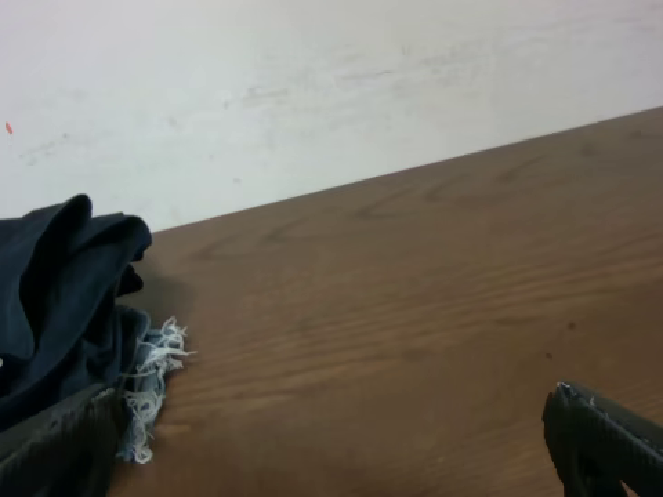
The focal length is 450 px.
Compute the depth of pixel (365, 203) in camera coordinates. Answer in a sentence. Pixel (365, 203) lies at roughly 58.1 cm from the camera.
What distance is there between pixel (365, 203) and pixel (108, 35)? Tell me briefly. Straight-line distance, pixel (365, 203) to pixel (108, 35): 35.0 cm.
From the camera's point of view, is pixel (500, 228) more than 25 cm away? yes
